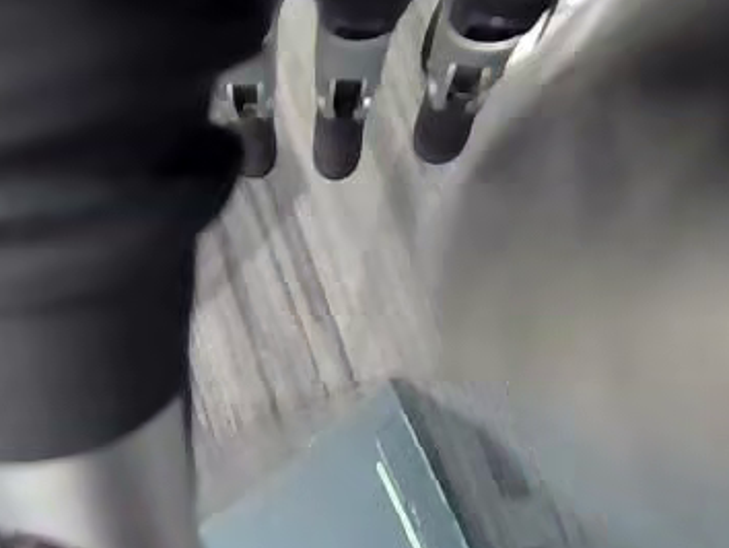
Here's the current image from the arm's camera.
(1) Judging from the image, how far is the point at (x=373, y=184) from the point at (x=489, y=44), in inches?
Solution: Looks like 19.7in.
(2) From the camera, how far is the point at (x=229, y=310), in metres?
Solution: I'd estimate 0.687m.
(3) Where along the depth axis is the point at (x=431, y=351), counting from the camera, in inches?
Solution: Approximately 24.7in.
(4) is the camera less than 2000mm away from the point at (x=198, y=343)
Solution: yes
